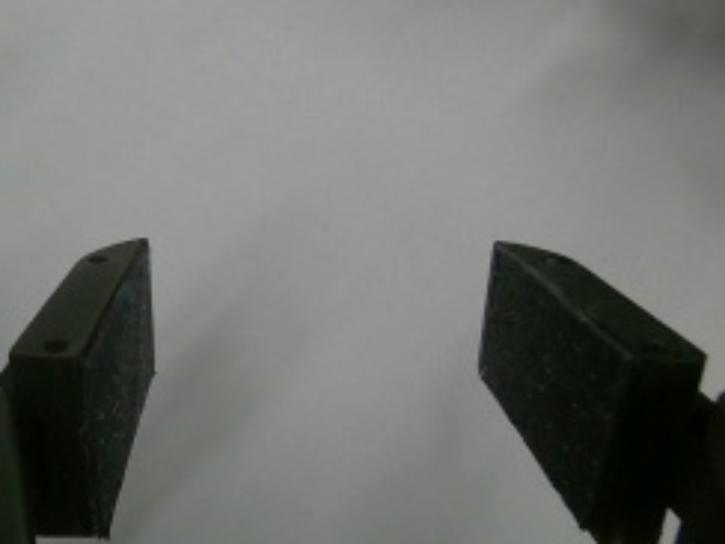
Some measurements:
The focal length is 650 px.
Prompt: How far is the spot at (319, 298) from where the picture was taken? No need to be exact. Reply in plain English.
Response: The z-distance from the camera to the spot at (319, 298) is 15 centimetres.

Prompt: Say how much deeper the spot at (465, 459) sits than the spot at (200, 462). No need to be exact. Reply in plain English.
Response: The front-to-back separation from the spot at (200, 462) back to the spot at (465, 459) is 2 centimetres.

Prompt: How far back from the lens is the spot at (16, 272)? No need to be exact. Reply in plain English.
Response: Seen from the camera, the spot at (16, 272) lies at a depth of 13 centimetres.

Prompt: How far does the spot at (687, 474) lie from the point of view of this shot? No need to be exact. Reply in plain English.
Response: The camera sees the spot at (687, 474) at a depth of 8 centimetres.

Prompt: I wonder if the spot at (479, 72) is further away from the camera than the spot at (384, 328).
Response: yes

